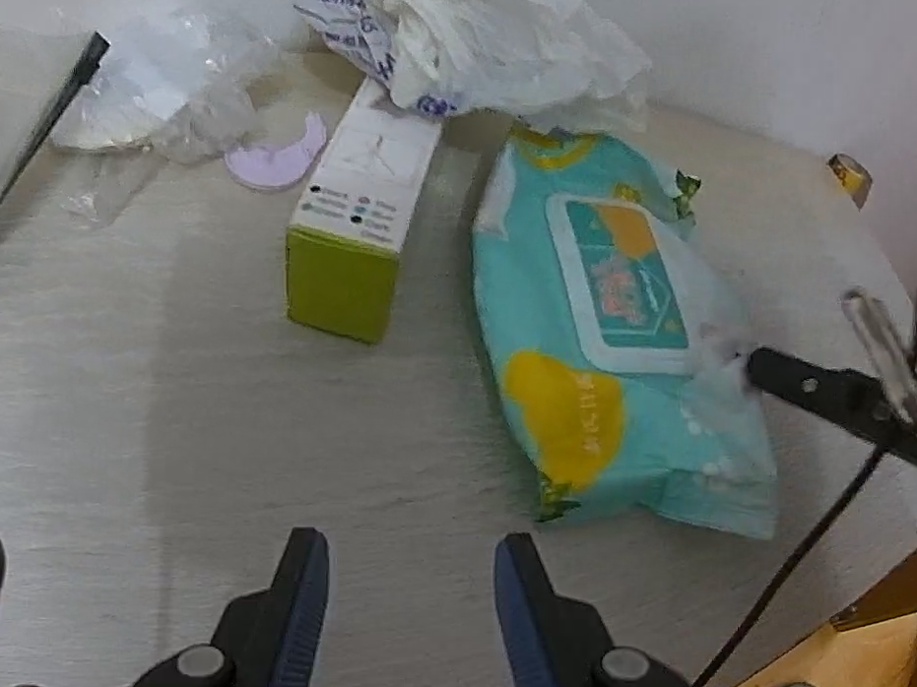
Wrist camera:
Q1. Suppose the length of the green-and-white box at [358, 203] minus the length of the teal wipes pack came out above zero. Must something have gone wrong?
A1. yes

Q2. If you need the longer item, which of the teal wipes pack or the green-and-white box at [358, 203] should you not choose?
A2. the green-and-white box

